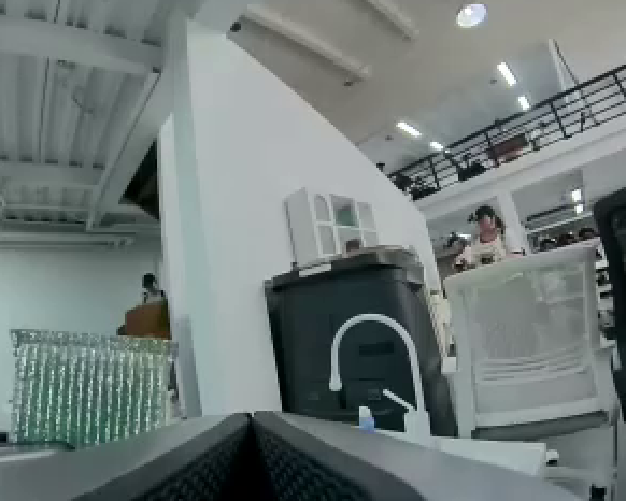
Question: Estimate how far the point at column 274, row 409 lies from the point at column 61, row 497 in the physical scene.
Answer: About 128 cm

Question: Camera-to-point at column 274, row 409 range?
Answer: About 118 cm

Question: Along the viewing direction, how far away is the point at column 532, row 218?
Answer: About 526 cm

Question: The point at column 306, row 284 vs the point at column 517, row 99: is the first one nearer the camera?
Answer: Yep

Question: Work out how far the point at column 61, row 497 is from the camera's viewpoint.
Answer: About 4 cm

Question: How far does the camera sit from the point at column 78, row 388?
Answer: About 12 cm

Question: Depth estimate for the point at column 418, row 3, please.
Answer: About 478 cm

